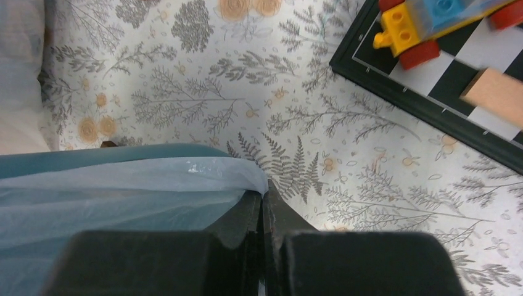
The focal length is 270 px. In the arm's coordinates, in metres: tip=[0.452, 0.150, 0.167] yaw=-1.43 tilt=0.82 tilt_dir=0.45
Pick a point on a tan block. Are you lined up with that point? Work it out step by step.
Tan block: pixel (496, 92)
Spot straight below the gripper: (309, 153)
Offset right in the image ≈ 0.148 m
Offset up in the image ≈ 0.055 m
Image right, in the arm's axes = (cos(yaw), sin(yaw)) = (cos(-1.43), sin(-1.43)) = (0.140, -0.990)
Image up, in the arm's axes = (-sin(yaw), cos(yaw)) = (0.990, 0.140)
Move = offset right × image right + offset up × image up = 0.148 × (0.140, -0.990) + 0.055 × (0.990, 0.140) = (0.075, -0.139) m
New position = tip + move = (0.452, 0.150) + (0.075, -0.139) = (0.527, 0.011) m
Length of the move = √(0.075² + (-0.139)²) = 0.158 m
Lined up (within 0.02 m)? 0.158 ≥ 0.02, so no
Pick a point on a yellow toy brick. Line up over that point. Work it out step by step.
Yellow toy brick: pixel (398, 28)
Spot straight below the gripper: (309, 153)
Offset right in the image ≈ 0.077 m
Offset up in the image ≈ 0.104 m
Image right, in the arm's axes = (cos(yaw), sin(yaw)) = (cos(-1.43), sin(-1.43)) = (0.140, -0.990)
Image up, in the arm's axes = (-sin(yaw), cos(yaw)) = (0.990, 0.140)
Move = offset right × image right + offset up × image up = 0.077 × (0.140, -0.990) + 0.104 × (0.990, 0.140) = (0.114, -0.062) m
New position = tip + move = (0.452, 0.150) + (0.114, -0.062) = (0.566, 0.088) m
Length of the move = √(0.114² + (-0.062)²) = 0.130 m
Lined up before the move (within 0.02 m)? 0.130 ≥ 0.02, so no
